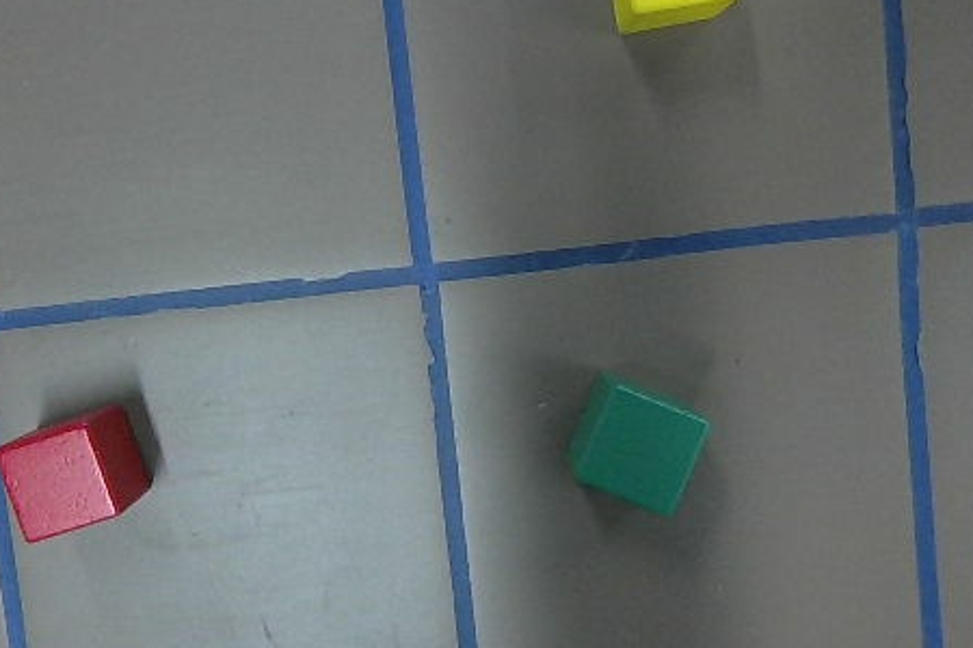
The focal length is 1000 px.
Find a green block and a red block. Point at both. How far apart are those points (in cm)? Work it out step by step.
Green block: pixel (636, 448), depth ~ 46.3 cm
Red block: pixel (74, 476), depth ~ 47.8 cm
Difference in the image plane ~ 26.5 cm
Depth difference = 47.8 - 46.3 = 1.5 cm
Distance = sqrt(difference in the image plane**2 + depth difference**2) = sqrt(26.5**2 + 1.5**2) = 26.5 cm
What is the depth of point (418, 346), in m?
0.515
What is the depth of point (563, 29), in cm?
49.7
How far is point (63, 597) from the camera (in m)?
0.536
